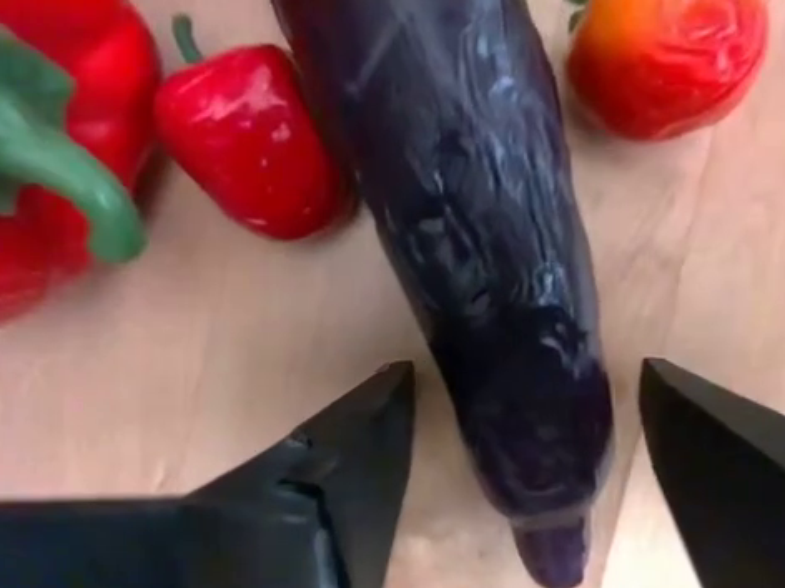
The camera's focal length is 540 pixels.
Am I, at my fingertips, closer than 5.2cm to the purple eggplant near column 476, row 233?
Yep.
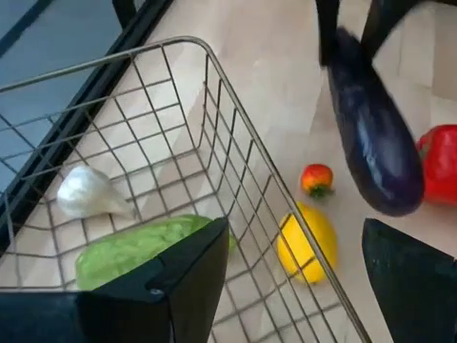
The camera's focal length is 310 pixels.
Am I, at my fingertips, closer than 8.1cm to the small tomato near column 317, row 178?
Nope.
